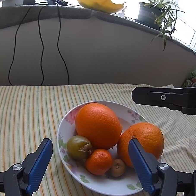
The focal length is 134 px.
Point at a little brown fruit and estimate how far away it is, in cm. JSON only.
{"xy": [117, 167], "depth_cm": 17.1}
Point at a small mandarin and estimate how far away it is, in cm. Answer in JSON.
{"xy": [99, 161], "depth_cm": 15.7}
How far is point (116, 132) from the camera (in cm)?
18.5
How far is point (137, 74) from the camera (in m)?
0.593
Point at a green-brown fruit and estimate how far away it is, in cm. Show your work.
Location: (79, 147)
Opposite edges: (67, 140), (89, 155)
Size in pixels = √((89 - 67)² + (155 - 140)²) = 27 px
Physical size ≈ 3.3 cm
Distance = focal length · physical size / size in pixels = 134 · 3.3 / 27 = 16.4 cm
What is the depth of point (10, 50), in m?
0.354
